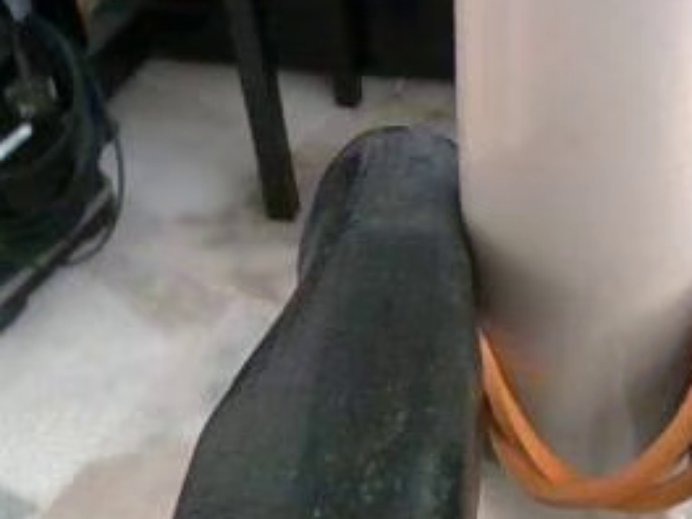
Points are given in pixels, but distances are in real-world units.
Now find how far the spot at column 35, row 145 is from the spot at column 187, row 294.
227 millimeters.
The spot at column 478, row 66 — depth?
68 millimeters.
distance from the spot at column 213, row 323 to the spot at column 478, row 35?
1137 millimeters.
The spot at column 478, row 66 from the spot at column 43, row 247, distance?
1170 millimeters.
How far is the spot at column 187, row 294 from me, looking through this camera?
1233 millimeters.
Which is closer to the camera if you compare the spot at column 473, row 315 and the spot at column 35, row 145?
The spot at column 473, row 315.
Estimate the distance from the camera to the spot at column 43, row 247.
1193 millimeters.
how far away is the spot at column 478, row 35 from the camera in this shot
67 millimeters.
